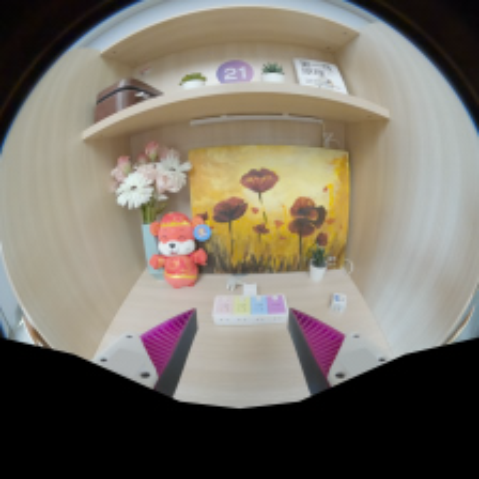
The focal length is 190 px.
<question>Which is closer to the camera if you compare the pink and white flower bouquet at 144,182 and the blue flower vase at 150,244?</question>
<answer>the pink and white flower bouquet</answer>
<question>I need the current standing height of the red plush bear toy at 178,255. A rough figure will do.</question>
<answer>about 0.21 m</answer>
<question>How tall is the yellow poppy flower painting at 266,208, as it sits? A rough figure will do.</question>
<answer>about 0.38 m</answer>
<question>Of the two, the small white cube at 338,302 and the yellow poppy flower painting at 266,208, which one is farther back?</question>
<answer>the yellow poppy flower painting</answer>
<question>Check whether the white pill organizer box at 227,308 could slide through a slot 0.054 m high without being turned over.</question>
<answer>yep</answer>
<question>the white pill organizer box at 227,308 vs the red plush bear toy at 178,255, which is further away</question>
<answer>the red plush bear toy</answer>
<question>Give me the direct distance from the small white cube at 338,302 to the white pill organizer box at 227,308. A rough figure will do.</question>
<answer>about 0.29 m</answer>
